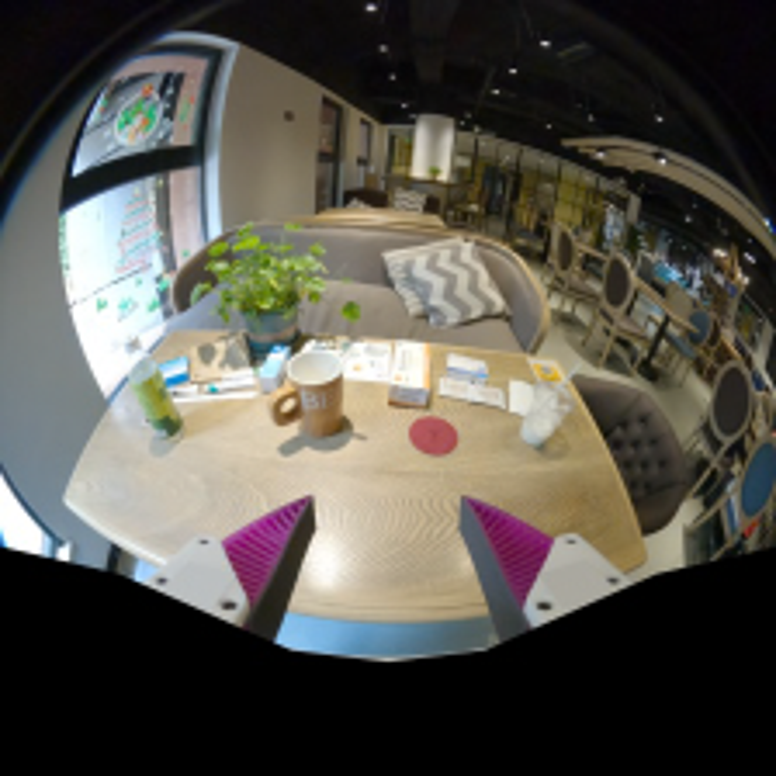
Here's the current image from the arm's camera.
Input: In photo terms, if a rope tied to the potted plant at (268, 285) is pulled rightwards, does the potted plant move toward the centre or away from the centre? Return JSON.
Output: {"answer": "toward the centre"}
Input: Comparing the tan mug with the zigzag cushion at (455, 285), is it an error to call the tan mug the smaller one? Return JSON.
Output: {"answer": "no"}
